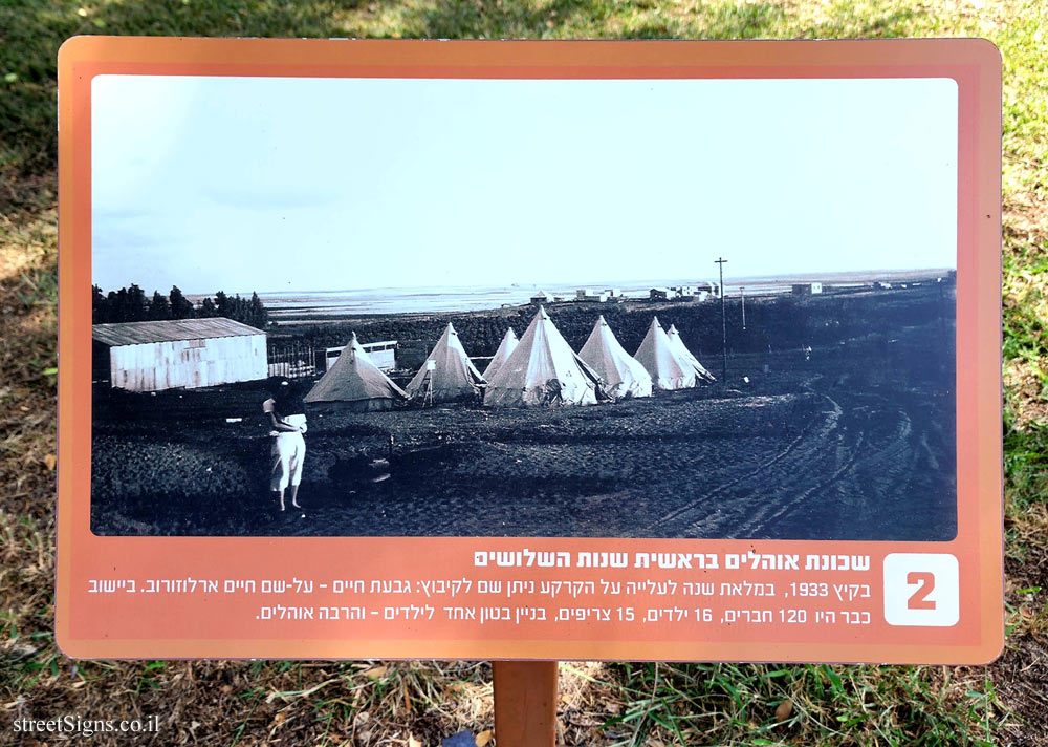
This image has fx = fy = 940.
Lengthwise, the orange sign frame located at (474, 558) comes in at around 59.9 cm.
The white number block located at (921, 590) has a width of 5.1 cm.
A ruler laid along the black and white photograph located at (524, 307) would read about 55.6 cm.
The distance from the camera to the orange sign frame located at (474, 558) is 59.4 cm.
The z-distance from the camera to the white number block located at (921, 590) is 58.9 cm.
